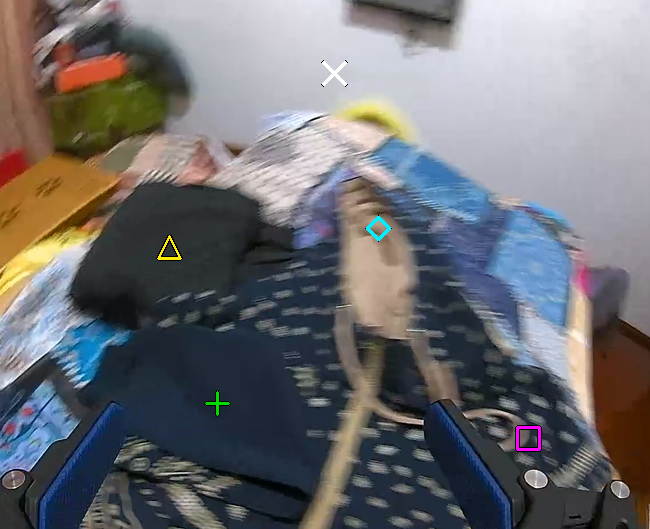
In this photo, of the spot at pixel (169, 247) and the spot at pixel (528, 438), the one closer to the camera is the spot at pixel (528, 438).
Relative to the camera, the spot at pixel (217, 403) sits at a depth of 27.4 cm.
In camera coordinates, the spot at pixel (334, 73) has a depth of 127.1 cm.
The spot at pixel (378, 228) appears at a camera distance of 44.8 cm.
